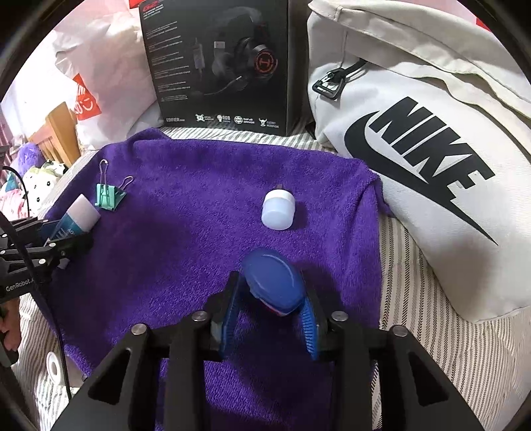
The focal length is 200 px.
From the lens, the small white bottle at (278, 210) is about 13.8 cm away.
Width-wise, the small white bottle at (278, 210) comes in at 2.3 cm.
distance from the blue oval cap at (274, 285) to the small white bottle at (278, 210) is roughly 6.0 cm
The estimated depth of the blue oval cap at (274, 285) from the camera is 9.2 cm.
